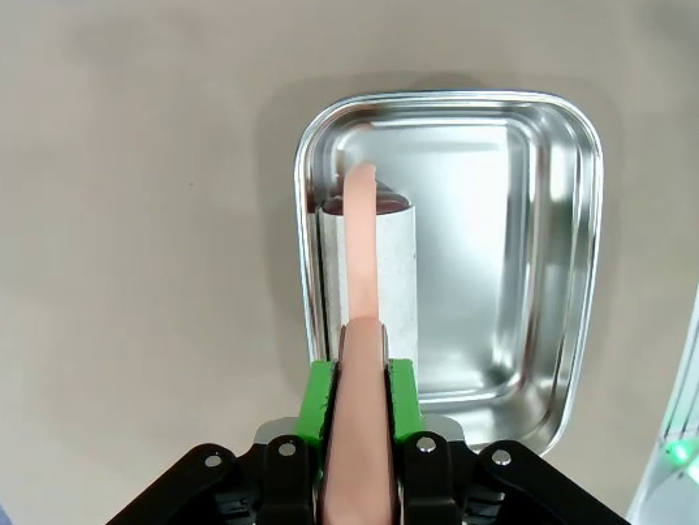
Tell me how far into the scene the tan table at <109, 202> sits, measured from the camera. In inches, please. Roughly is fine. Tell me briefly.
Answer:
I'd estimate 9 inches.
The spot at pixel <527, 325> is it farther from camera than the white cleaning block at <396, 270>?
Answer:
Yes
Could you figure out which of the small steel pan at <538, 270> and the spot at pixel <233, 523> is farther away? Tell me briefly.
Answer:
Looks like the small steel pan at <538, 270>.
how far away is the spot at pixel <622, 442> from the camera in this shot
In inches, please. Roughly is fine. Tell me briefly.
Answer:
It's roughly 11 inches from the lens.
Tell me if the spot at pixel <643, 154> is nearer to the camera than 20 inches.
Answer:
Yes
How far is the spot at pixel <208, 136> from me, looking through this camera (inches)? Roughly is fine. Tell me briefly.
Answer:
The spot at pixel <208, 136> sits about 9 inches away.
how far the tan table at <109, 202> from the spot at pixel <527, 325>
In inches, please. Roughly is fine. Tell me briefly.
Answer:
I'd say 10 inches.
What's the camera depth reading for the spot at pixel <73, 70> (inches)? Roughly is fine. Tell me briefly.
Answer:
Looks like 9 inches.
